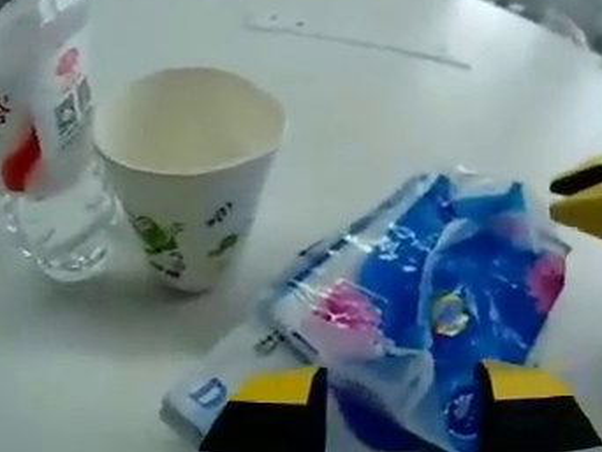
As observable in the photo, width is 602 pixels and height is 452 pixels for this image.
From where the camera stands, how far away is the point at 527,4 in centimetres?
169.4

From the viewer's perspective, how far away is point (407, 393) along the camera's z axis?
0.128 meters

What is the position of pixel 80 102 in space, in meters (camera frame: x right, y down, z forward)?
(-0.082, -0.041, 0.112)

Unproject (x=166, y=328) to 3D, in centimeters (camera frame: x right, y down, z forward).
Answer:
(-6.2, 4.5, 15.7)

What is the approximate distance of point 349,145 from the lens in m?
0.260

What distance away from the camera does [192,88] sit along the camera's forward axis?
14.5cm

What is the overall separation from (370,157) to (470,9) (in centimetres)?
73.0

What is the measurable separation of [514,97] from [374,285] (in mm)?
382

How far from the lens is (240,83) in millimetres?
145

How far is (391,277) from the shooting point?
0.518 ft

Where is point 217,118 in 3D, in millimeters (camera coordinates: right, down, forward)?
(-37, -44, 152)

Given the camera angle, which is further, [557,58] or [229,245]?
[557,58]

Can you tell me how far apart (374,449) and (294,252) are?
104 mm

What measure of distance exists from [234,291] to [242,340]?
3.3 cm

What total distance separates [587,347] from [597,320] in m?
0.029

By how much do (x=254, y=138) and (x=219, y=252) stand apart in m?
0.047

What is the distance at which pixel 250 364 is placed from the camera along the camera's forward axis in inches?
5.50

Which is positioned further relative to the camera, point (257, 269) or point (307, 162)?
point (307, 162)

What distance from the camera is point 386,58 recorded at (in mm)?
376

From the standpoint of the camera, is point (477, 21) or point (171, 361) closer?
point (171, 361)

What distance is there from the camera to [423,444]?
4.99 inches

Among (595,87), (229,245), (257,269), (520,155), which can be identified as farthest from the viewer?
(595,87)

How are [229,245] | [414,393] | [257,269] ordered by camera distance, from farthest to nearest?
[257,269] → [229,245] → [414,393]
